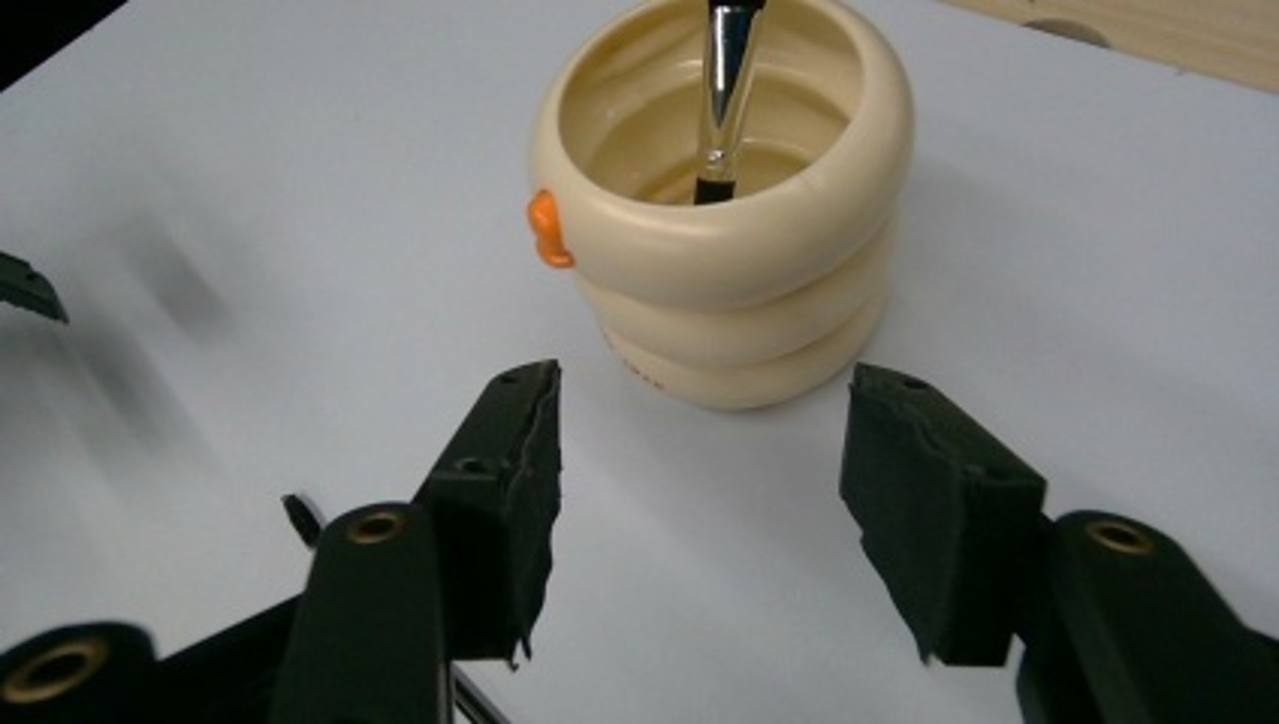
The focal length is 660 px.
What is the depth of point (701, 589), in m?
0.204
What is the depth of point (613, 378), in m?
0.244
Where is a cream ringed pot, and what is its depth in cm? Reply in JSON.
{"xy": [725, 227], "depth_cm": 14.7}
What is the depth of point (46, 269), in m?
0.359
